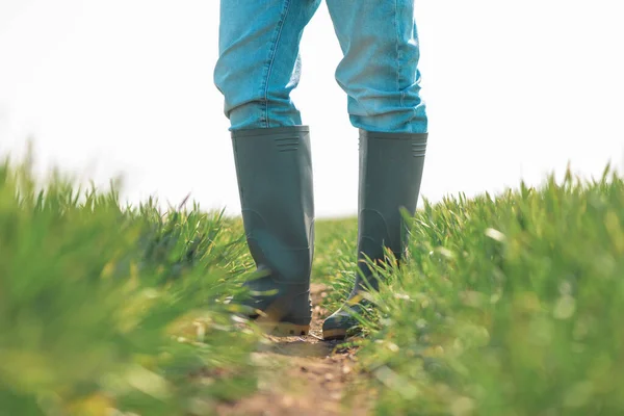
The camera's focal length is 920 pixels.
farther from camera (the green rubber boot at 278,224 vs the spot at 437,344): the green rubber boot at 278,224
camera range to the spot at 397,19: 5.2 feet
measured depth of the spot at 20,256: 3.6 feet
